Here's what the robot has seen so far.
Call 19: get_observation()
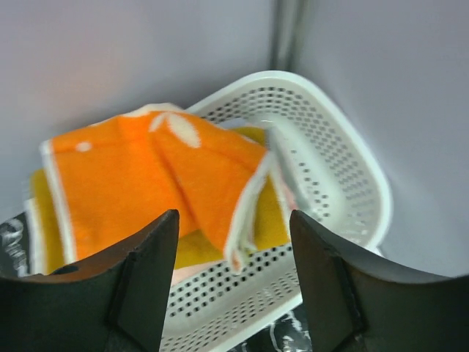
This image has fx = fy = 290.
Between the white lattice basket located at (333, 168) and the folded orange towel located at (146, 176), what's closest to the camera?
the folded orange towel

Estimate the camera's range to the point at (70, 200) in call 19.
around 24.7cm

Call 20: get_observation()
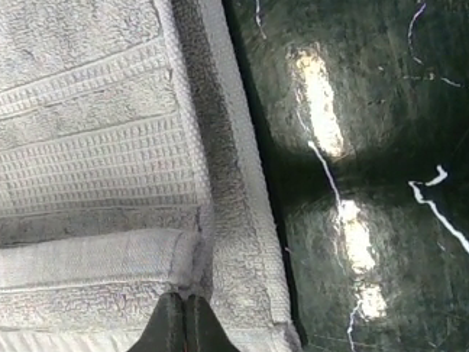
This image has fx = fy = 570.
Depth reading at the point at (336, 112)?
around 16.8cm

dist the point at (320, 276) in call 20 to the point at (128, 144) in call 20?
around 8.1cm

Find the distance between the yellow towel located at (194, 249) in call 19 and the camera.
around 28.3cm

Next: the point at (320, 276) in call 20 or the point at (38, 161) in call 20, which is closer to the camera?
the point at (320, 276) in call 20

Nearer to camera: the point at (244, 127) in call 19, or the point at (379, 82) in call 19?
the point at (379, 82) in call 19

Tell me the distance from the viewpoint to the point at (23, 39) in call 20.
around 21.2cm

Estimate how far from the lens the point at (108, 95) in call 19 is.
around 28.4cm

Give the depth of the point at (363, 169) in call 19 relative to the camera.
around 31.6cm

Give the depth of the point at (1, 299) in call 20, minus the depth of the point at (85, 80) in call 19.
-3.6cm

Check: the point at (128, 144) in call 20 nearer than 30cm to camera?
yes

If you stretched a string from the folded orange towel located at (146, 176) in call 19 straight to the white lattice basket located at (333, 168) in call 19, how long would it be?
around 23.2cm

